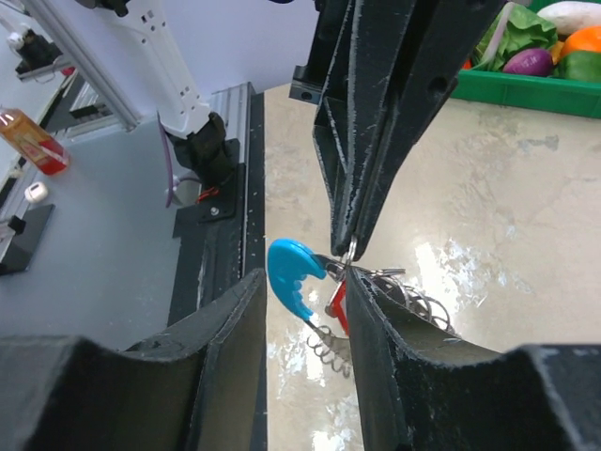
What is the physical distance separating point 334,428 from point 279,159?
0.460 meters

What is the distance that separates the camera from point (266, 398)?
1.480 ft

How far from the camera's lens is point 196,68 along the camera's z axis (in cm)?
82.6

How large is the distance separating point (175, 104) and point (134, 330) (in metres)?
0.336

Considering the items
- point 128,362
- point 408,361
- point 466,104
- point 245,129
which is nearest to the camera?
point 128,362

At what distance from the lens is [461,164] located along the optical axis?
0.569 metres

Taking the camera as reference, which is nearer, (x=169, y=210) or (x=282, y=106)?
(x=169, y=210)

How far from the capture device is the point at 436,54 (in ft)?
0.460

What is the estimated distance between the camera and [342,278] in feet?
0.571

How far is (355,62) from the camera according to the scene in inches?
5.65

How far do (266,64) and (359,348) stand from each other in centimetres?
83.2

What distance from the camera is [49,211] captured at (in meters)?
0.780

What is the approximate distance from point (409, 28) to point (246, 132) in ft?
2.145

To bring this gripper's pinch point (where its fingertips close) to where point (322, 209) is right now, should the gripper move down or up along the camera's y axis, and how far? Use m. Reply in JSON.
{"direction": "up", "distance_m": 0.052}

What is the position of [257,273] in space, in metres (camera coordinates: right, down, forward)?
(-0.018, 0.015, 0.134)

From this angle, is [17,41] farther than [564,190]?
Yes

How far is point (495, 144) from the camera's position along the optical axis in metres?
0.574

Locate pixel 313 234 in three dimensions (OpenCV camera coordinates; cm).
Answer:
(0.8, 0.5, 57.2)

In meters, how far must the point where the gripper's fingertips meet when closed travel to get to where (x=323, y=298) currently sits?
0.365

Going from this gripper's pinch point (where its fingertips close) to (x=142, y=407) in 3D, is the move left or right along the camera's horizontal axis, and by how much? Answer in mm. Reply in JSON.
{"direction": "left", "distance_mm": 20}

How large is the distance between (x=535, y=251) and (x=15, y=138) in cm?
97.4

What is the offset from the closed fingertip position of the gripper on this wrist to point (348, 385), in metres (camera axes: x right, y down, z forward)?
(0.050, 0.164, 0.284)

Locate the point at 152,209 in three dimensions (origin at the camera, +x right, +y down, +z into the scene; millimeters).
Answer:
(-295, -40, 698)

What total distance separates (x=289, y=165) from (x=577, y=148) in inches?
17.65

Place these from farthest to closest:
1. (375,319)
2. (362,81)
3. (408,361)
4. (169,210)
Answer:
(169,210) > (362,81) > (375,319) > (408,361)

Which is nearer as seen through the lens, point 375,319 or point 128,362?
point 128,362

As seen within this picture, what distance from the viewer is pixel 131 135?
0.871m
